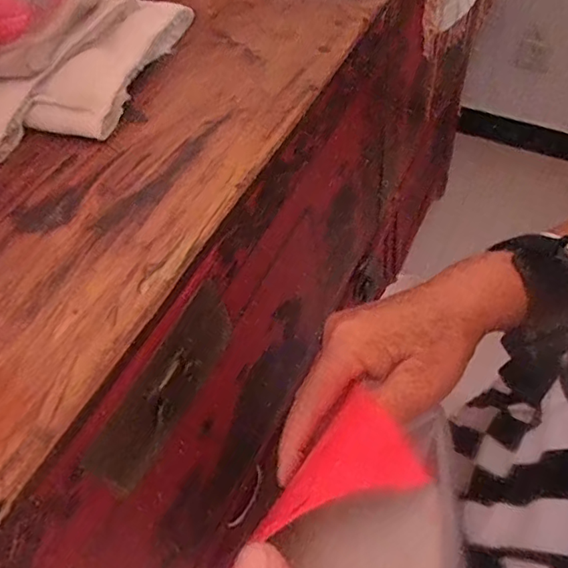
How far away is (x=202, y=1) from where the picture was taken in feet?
1.59

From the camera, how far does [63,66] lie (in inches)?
16.07

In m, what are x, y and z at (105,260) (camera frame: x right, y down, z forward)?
(-0.112, -0.016, 0.342)

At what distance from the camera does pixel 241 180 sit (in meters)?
0.37

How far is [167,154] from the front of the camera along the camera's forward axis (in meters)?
0.39

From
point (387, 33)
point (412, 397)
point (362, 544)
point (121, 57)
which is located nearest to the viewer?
point (362, 544)

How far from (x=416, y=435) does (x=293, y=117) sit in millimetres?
239

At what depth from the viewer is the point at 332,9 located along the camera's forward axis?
1.509 ft

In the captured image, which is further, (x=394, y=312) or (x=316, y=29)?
(x=316, y=29)

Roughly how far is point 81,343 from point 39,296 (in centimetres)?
4.5

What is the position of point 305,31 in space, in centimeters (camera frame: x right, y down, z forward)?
(1.8, -22.1, 44.0)

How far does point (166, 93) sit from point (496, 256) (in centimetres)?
27.9

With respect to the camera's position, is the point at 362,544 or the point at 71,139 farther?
the point at 71,139

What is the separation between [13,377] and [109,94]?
0.22 metres

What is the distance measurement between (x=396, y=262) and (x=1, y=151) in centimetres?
90.0

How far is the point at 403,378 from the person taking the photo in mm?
286

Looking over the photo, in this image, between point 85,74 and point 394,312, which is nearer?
point 394,312

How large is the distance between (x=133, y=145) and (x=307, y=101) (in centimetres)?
13.8

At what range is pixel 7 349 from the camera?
31.7 cm

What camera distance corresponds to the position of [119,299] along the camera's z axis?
328mm

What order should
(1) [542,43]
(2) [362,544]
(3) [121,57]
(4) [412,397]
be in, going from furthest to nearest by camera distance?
(1) [542,43] > (3) [121,57] > (4) [412,397] > (2) [362,544]

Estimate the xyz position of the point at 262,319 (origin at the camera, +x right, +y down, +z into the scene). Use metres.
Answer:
(-0.019, 0.030, 0.490)

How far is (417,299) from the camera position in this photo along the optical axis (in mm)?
304
